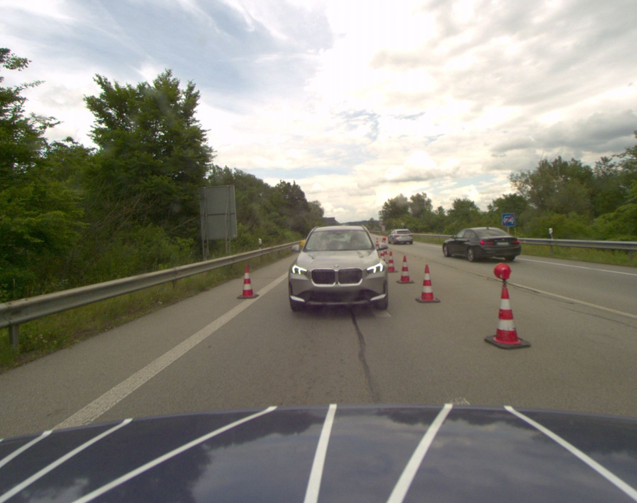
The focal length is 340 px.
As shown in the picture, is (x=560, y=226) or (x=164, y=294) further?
(x=560, y=226)

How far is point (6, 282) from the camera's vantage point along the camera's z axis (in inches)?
260

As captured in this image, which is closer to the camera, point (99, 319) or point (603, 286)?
point (99, 319)

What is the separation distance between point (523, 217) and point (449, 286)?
1463 inches

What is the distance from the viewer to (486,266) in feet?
43.8

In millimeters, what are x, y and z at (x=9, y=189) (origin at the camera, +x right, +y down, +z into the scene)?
(-7324, -1500, 8441)

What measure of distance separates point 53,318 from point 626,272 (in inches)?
571

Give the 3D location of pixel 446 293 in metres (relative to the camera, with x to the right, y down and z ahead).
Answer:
(3.21, 1.02, 8.39)

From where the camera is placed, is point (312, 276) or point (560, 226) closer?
point (312, 276)

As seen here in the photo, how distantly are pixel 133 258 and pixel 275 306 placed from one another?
7.15 m

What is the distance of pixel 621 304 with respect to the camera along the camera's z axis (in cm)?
663

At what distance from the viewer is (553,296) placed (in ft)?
25.2

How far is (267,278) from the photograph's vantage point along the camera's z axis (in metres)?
12.3

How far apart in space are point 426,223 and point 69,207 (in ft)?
227

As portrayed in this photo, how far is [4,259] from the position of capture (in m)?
7.36

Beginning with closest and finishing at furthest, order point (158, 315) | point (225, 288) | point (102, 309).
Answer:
point (102, 309) < point (158, 315) < point (225, 288)

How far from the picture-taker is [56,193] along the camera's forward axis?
7.71 meters

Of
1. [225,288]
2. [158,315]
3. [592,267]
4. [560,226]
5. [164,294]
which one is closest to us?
[158,315]

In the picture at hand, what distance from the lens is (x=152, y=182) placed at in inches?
551

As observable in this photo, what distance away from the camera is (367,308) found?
5.65 meters

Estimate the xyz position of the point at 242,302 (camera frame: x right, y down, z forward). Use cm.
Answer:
(-171, 115, 800)

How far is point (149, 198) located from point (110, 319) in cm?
1129

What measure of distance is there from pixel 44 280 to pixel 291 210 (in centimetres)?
4188
